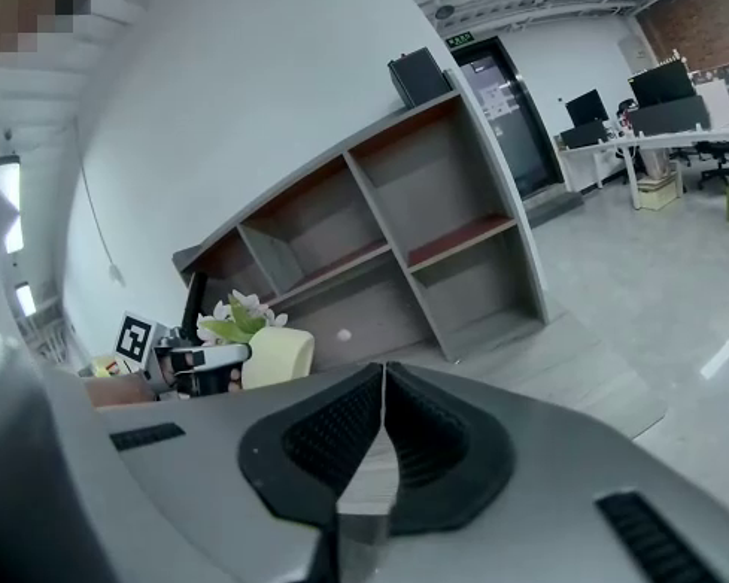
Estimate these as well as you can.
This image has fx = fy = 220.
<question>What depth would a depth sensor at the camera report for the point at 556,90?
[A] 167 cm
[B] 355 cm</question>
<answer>A</answer>
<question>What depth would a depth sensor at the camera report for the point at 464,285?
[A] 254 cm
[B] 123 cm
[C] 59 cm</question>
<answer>C</answer>
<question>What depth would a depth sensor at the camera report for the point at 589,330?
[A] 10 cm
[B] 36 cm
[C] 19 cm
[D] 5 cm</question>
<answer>B</answer>
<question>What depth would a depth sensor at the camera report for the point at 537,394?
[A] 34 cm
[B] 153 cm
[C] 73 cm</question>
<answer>A</answer>
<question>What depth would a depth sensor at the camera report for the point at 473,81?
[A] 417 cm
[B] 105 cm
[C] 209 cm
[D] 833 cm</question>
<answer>C</answer>
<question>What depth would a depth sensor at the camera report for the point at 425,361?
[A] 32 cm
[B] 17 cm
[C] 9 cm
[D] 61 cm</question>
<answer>D</answer>
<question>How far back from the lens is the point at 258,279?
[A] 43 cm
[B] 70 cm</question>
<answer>B</answer>
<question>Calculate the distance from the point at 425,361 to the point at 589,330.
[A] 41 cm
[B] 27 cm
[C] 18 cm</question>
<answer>A</answer>
